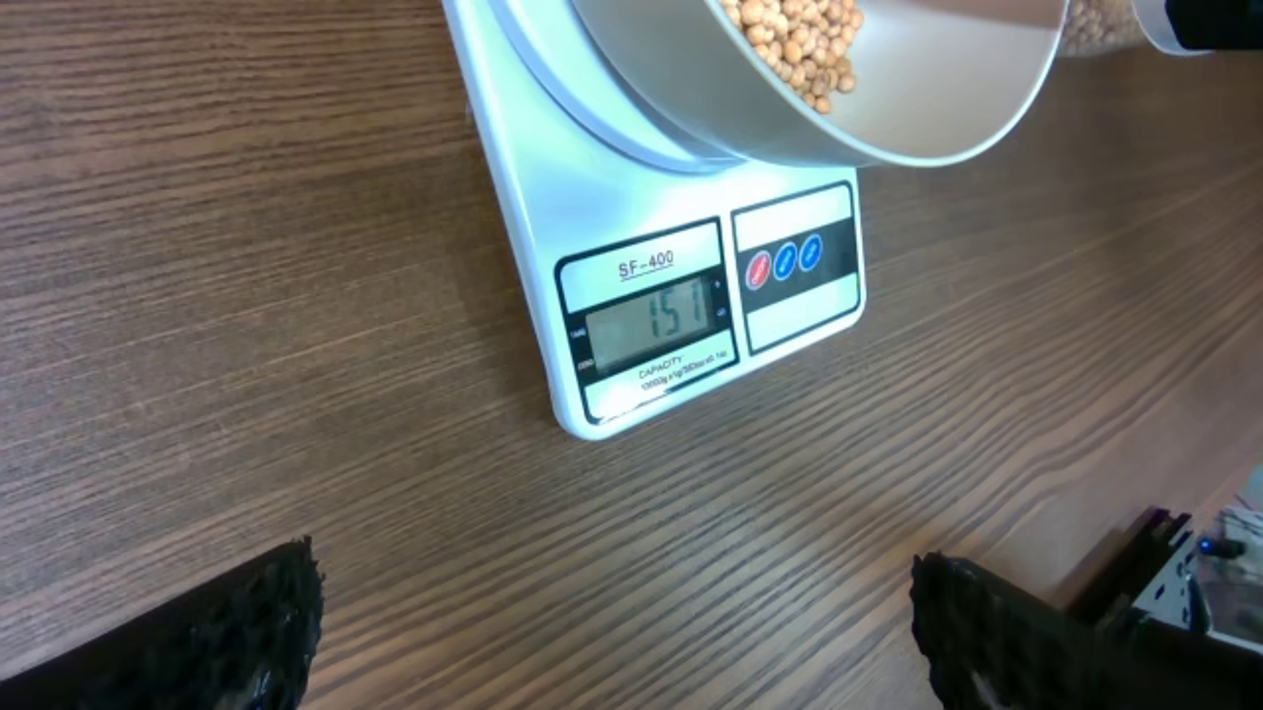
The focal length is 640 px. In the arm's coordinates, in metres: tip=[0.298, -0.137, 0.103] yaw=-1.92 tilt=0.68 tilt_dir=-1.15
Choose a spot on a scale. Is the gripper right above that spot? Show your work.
Scale: at (691, 245)
Going straight down, the gripper lands at: (438, 463)
Offset right in the image ≈ 0.079 m
Offset up in the image ≈ 0.071 m
Image right, in the arm's axes = (cos(yaw), sin(yaw)) = (cos(-1.92), sin(-1.92)) = (-0.342, -0.940)
Image up, in the arm's axes = (-sin(yaw), cos(yaw)) = (0.940, -0.342)
Move = offset right × image right + offset up × image up = 0.079 × (-0.342, -0.940) + 0.071 × (0.940, -0.342) = (0.040, -0.099) m
Target = tip + move = (0.298, -0.137) + (0.040, -0.099) = (0.338, -0.236) m
Distance to move = √(0.040² + (-0.099)²) = 0.107 m
Lined up (within 0.02 m)? 0.107 ≥ 0.02, so no
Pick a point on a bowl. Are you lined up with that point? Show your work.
Bowl: at (950, 56)
Going straight down, the gripper lands at: (438, 463)
Offset right in the image ≈ 0.141 m
Offset up in the image ≈ 0.131 m
Image right, in the arm's axes = (cos(yaw), sin(yaw)) = (cos(-1.92), sin(-1.92)) = (-0.342, -0.940)
Image up, in the arm's axes = (-sin(yaw), cos(yaw)) = (0.940, -0.342)
Move = offset right × image right + offset up × image up = 0.141 × (-0.342, -0.940) + 0.131 × (0.940, -0.342) = (0.075, -0.177) m
Target = tip + move = (0.298, -0.137) + (0.075, -0.177) = (0.373, -0.314) m
Distance to move = √(0.075² + (-0.177)²) = 0.192 m
Lined up (within 0.02 m)? 0.192 ≥ 0.02, so no
